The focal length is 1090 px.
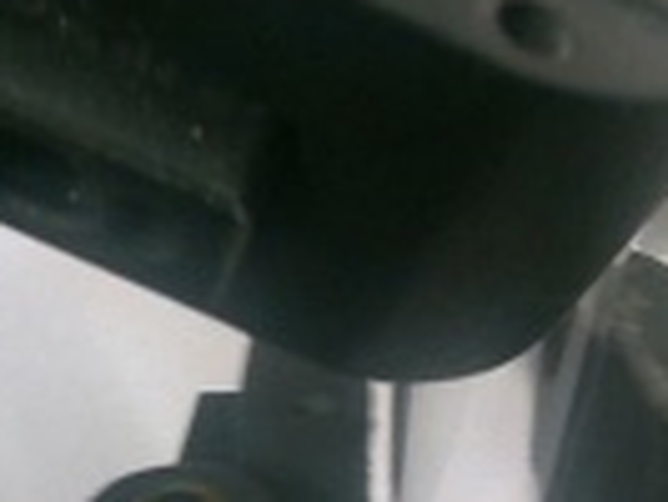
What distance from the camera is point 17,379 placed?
203mm

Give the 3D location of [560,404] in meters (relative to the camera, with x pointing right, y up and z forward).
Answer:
(0.019, -0.013, 0.090)

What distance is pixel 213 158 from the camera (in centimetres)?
7.1

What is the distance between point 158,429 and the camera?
0.192 meters

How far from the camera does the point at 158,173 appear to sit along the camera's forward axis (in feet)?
0.234

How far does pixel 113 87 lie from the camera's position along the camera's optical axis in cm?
6.9

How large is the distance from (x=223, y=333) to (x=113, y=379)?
2.2 centimetres

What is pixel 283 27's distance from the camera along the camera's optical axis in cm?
6.3

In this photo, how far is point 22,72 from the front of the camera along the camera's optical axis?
6.9 centimetres

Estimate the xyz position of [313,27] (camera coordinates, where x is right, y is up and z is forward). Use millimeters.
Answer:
(-1, 12, 63)

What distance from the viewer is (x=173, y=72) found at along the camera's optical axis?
0.068 metres

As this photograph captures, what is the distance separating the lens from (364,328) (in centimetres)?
7.8

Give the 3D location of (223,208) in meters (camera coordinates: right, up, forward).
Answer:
(-0.007, 0.003, 0.073)

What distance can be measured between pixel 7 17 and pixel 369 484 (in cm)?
4.1
